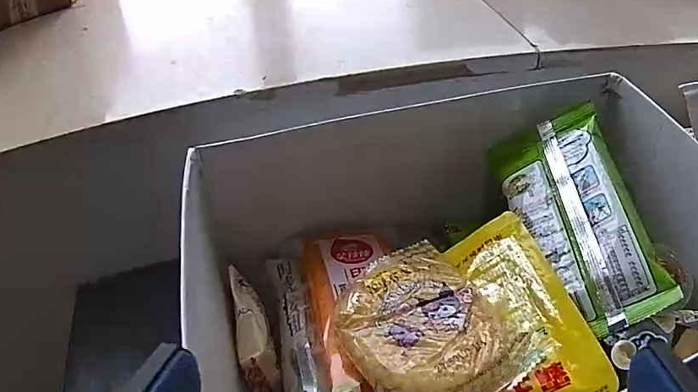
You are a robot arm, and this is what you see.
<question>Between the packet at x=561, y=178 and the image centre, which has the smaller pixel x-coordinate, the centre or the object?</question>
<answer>the centre</answer>
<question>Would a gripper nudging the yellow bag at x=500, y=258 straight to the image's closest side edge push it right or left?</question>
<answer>right</answer>
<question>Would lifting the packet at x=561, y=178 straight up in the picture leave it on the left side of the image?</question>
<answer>no</answer>
